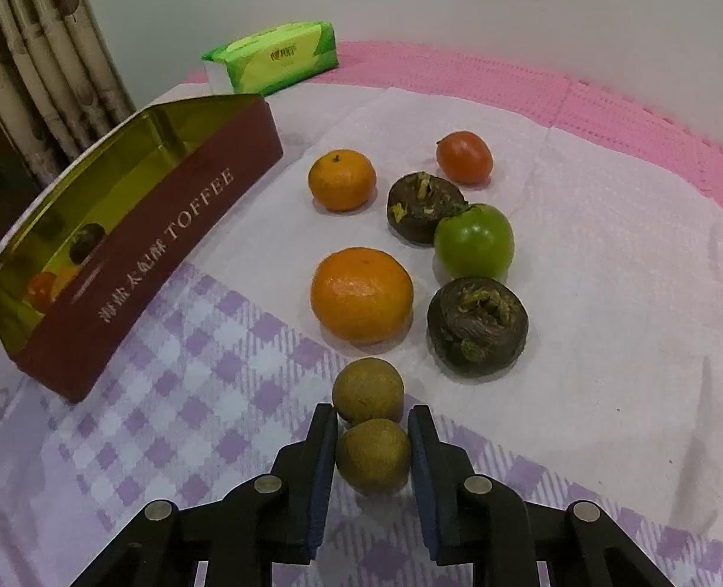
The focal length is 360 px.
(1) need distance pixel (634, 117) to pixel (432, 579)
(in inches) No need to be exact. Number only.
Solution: 16
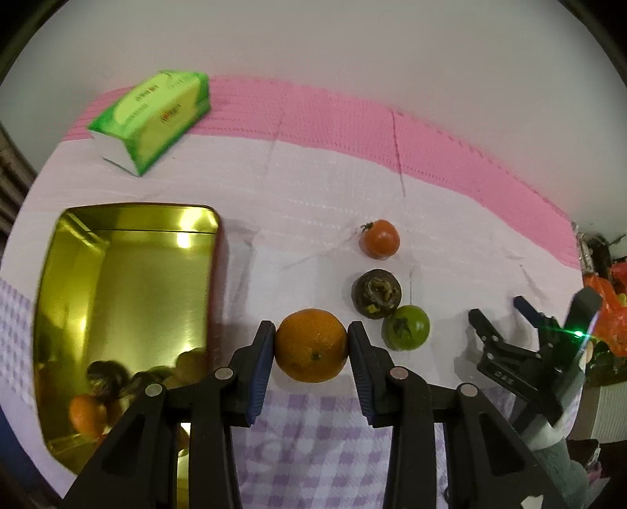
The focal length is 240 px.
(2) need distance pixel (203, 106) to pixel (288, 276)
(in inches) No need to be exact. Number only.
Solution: 10
